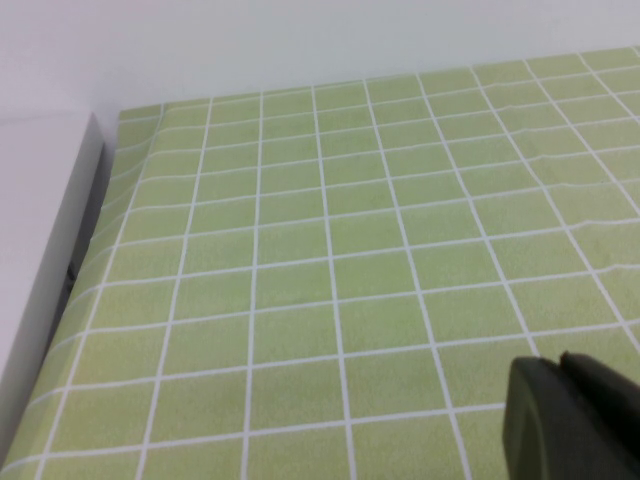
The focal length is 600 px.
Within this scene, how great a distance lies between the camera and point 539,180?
501 mm

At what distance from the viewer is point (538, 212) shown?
470 mm

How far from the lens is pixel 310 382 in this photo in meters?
0.37

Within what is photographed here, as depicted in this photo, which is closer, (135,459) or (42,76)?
(135,459)

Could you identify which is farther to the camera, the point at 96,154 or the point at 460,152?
the point at 96,154

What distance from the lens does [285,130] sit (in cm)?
62.0

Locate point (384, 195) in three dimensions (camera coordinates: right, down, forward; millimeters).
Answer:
(58, -45, 512)

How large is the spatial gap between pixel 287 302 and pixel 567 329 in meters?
0.18

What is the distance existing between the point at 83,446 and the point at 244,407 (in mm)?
96

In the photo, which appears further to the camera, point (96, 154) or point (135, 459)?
point (96, 154)

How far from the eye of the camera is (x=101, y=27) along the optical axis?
63.2cm

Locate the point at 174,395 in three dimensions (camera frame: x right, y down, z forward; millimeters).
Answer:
(-88, 92, 377)

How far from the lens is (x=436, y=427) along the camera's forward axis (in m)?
0.34

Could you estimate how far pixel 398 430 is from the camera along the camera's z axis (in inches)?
13.38

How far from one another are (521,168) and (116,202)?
0.36 m

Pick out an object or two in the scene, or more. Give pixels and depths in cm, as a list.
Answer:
- white ledge (50, 261): 50.5 cm

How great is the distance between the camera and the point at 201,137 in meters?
0.63

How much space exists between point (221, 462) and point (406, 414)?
0.11m
